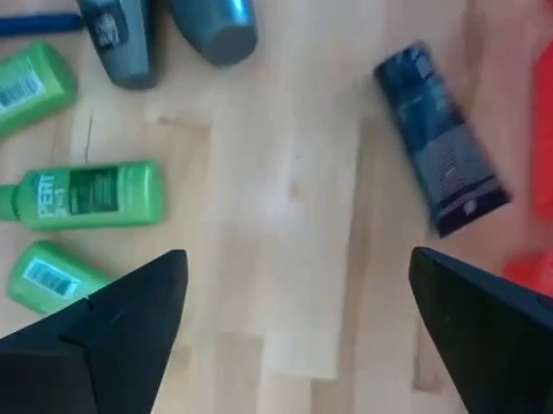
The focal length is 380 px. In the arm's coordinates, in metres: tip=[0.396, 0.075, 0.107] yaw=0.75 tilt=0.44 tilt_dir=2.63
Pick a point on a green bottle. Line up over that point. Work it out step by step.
Green bottle: pixel (77, 197)
Spot straight below the gripper: (317, 251)
Gap right in the picture ≈ -0.128 m
Gap up in the picture ≈ 0.030 m
Picture right, in the arm's axes = (cos(yaw), sin(yaw)) = (cos(0.75), sin(0.75)) = (0.732, 0.682)
Picture up, in the arm's axes = (-sin(yaw), cos(yaw)) = (-0.682, 0.732)
Move = gap right × picture right + gap up × picture up = -0.128 × (0.732, 0.682) + 0.030 × (-0.682, 0.732) = (-0.114, -0.065) m
New position = tip + move = (0.396, 0.075) + (-0.114, -0.065) = (0.282, 0.010) m
Distance to move = √((-0.114)² + (-0.065)²) = 0.131 m
Lined up to begin with (within 0.02 m)? 0.131 ≥ 0.02, so no
